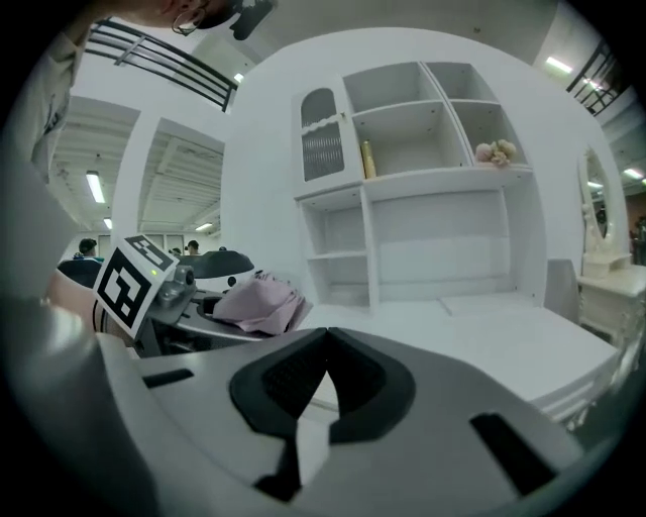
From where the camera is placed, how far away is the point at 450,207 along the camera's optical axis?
57.4 cm

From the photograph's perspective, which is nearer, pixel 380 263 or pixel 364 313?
pixel 364 313

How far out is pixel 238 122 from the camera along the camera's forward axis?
122.5cm

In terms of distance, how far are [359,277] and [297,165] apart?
2.011 ft

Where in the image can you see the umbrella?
(261, 304)

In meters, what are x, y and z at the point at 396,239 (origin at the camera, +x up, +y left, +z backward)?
(0.074, -0.336, -0.691)

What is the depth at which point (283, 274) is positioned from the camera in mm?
1018

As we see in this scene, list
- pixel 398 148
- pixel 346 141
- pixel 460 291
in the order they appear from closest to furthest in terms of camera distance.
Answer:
1. pixel 346 141
2. pixel 460 291
3. pixel 398 148

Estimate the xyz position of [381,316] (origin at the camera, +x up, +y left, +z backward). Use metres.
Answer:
(-0.235, -0.211, -0.543)

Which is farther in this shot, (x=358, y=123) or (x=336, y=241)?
(x=336, y=241)

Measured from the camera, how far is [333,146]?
1.749 ft

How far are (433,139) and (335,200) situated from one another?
605mm

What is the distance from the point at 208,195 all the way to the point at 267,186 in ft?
9.444

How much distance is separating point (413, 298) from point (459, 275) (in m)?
0.247

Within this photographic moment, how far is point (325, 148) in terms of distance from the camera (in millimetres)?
548

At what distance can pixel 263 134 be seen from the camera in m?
1.041

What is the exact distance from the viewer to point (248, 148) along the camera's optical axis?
44.47 inches

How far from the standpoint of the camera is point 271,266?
3.494ft
